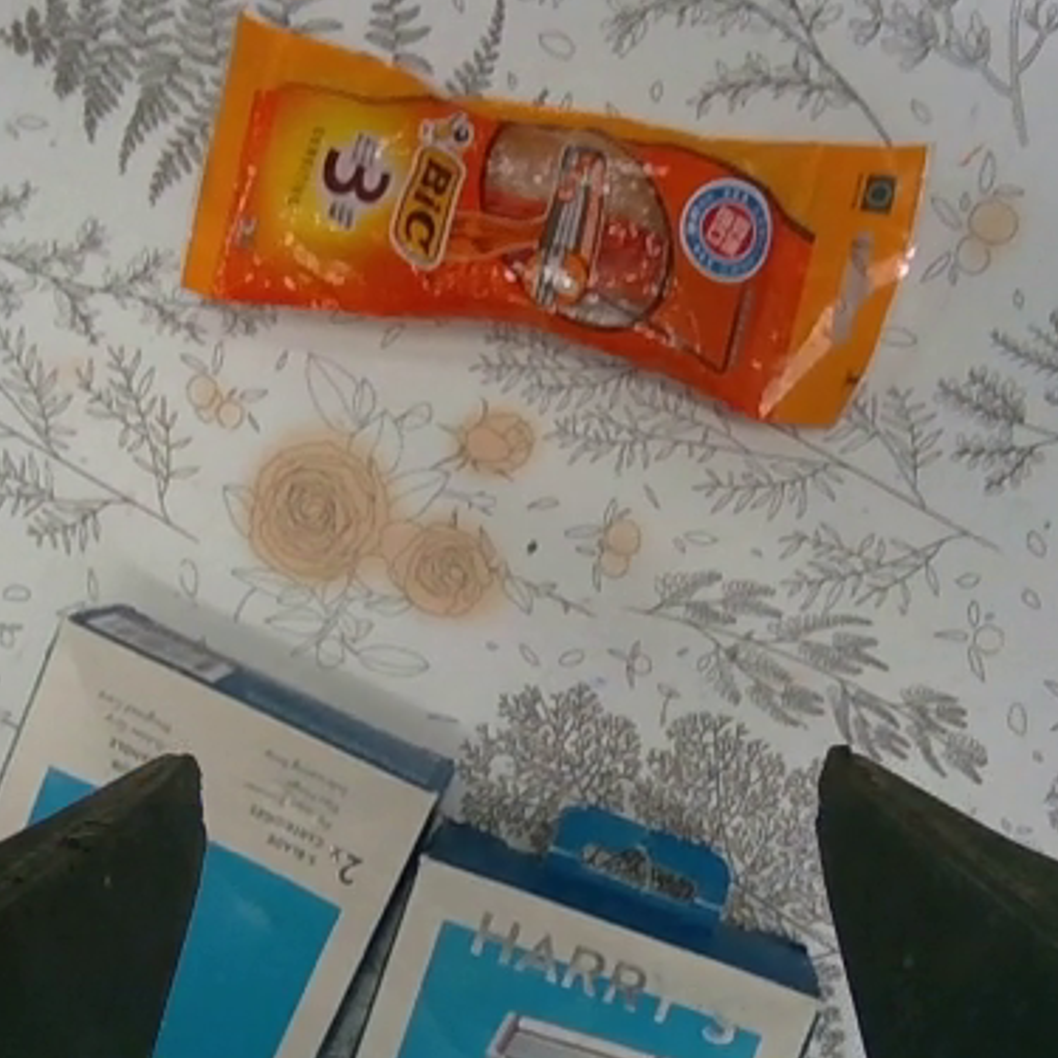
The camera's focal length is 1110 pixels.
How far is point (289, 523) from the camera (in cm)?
32.4
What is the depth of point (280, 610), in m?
0.328
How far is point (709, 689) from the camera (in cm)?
31.9
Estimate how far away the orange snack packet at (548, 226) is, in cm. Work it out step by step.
True size: about 18.4 cm
Edge pixels: (206, 160), (893, 293)
Size in the image = sqrt((893 - 206)^2 + (293 - 160)^2) = 700 px
Distance = focal length * true size / size in the image = 1110 * 18.4 / 700 = 29.2 cm
